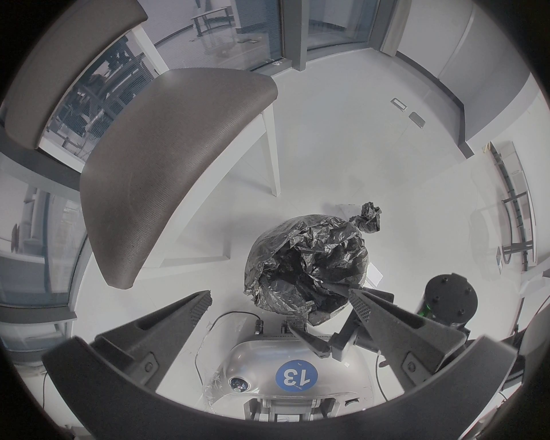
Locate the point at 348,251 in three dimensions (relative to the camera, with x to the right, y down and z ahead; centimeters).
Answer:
(16.2, 6.7, 30.0)

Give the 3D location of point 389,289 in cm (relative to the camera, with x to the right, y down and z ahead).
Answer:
(47.9, 28.7, 48.9)

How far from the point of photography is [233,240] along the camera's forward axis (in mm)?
570

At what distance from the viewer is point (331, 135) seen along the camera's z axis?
0.633 m

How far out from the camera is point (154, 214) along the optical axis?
0.446 ft

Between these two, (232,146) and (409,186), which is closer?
(232,146)

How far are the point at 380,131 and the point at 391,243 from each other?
603mm

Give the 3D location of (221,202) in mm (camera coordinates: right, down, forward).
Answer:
(-223, -80, 602)

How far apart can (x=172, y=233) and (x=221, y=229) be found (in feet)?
1.254

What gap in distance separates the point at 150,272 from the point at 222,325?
1.509 ft

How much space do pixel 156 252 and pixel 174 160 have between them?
0.146m

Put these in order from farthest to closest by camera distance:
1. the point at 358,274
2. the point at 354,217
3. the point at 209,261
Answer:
the point at 354,217 > the point at 209,261 > the point at 358,274

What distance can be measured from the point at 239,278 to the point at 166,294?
371 mm

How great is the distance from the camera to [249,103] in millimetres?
156

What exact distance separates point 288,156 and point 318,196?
0.222m

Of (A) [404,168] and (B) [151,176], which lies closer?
(B) [151,176]

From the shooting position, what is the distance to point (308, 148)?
0.625m

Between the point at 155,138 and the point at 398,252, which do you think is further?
the point at 398,252

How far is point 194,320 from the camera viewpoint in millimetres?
76

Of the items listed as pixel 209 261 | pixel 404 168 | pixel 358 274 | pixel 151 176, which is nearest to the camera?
pixel 151 176

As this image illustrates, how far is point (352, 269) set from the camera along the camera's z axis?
0.304 metres

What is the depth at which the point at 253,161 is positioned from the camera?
628mm

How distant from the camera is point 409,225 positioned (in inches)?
20.86
